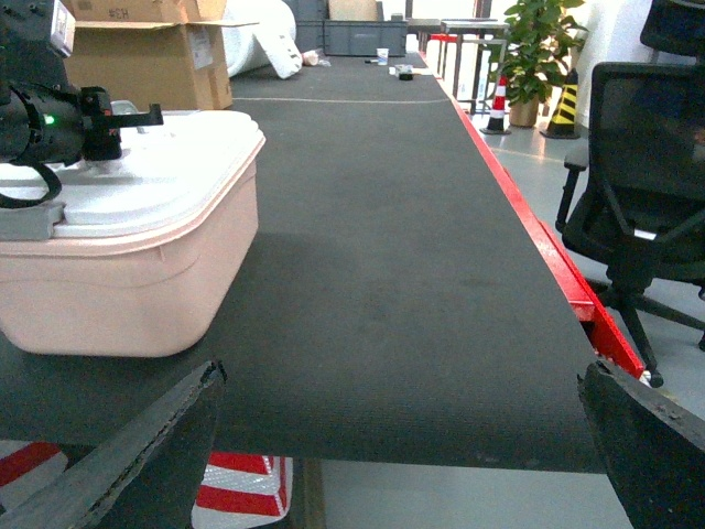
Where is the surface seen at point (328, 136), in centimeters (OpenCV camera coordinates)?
(-7.4, -36.1, 115.1)

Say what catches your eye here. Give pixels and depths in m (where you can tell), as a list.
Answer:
- brown cardboard carton (144, 56)
- box (133, 277): 0.348 m
- office chair (639, 165)

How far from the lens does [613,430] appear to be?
0.290 ft

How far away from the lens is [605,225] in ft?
4.819

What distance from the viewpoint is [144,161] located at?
419 millimetres

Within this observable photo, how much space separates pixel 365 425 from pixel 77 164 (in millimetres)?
347

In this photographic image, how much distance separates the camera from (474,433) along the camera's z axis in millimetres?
383

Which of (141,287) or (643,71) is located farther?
(643,71)

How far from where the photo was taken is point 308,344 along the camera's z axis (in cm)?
44.9

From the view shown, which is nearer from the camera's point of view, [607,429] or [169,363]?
[607,429]

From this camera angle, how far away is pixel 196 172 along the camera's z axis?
1.283ft

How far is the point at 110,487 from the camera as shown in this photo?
0.064 meters

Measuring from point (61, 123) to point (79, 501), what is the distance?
364 mm

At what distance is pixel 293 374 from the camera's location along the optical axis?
0.417 metres

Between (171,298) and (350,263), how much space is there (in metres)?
0.261

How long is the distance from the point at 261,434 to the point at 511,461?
0.223 meters

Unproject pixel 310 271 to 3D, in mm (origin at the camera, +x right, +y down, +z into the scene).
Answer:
(-60, -4, 570)

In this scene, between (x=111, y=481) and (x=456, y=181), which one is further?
(x=456, y=181)
